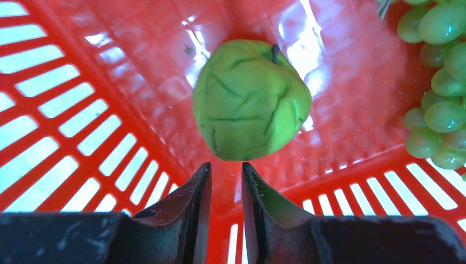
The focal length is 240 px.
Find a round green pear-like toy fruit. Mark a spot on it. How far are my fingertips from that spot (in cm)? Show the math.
Where the fingertips would meet: at (226, 166), depth ≈ 14.9 cm
Round green pear-like toy fruit: at (251, 97), depth ≈ 13.3 cm
Ahead = object depth - fingertip depth = 13.3 - 14.9 = -1.6 cm
Right of the fingertips ≈ 1.4 cm
Down from the fingertips ≈ -4.1 cm
Straight-line distance = √(ahead² + right² + down²) = √((-1.6)² + 1.4² + (-4.1)²) = 4.6 cm
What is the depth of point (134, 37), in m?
0.164
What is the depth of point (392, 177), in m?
0.179
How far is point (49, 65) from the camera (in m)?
0.147
